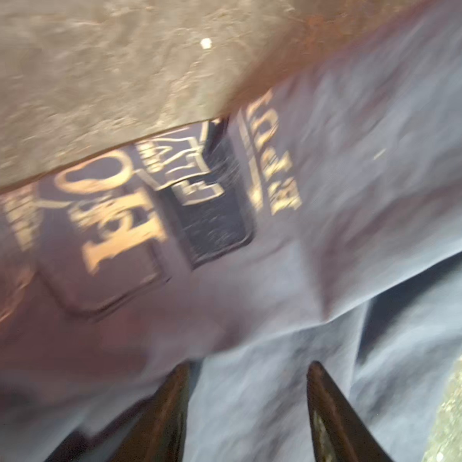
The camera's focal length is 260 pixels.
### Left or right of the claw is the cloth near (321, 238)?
right

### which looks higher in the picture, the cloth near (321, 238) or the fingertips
the cloth near (321, 238)

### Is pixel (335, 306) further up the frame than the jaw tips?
yes

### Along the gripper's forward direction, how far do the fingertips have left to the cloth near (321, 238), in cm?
approx. 4.8 cm

